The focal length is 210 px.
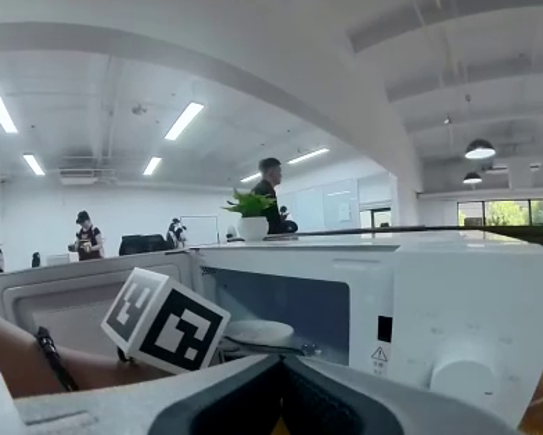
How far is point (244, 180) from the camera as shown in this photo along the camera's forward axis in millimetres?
6110

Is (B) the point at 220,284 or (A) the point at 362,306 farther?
(B) the point at 220,284

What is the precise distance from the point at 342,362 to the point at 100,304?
400 mm

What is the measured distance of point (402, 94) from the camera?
127.17 inches

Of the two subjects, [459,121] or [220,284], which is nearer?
[220,284]

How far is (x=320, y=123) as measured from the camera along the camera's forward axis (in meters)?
2.191

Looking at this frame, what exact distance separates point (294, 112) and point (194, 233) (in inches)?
177.39

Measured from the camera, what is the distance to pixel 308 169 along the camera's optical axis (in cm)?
558.8

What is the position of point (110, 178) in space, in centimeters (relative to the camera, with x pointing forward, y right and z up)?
(449.2, -391.1, 108.0)

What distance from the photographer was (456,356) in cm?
7.1

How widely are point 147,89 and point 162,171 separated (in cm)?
261.4

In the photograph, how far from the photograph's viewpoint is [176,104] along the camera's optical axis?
337.1cm

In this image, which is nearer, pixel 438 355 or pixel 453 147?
pixel 438 355

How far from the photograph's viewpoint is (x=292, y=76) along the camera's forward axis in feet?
5.651

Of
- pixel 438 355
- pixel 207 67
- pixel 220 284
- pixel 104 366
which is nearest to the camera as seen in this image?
pixel 438 355

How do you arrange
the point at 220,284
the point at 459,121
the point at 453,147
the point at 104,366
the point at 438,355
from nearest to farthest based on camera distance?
the point at 438,355 → the point at 104,366 → the point at 220,284 → the point at 459,121 → the point at 453,147

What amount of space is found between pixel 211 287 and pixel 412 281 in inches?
13.64

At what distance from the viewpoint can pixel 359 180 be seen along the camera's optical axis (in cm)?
501.1

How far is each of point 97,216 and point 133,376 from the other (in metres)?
5.762

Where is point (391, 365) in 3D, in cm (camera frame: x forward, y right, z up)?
(10.5, 8.1, -9.7)

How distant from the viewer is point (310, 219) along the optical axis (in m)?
5.470

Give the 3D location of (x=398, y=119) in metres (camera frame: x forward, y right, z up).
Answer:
(3.838, 2.579, 2.130)

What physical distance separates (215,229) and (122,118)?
3522 millimetres
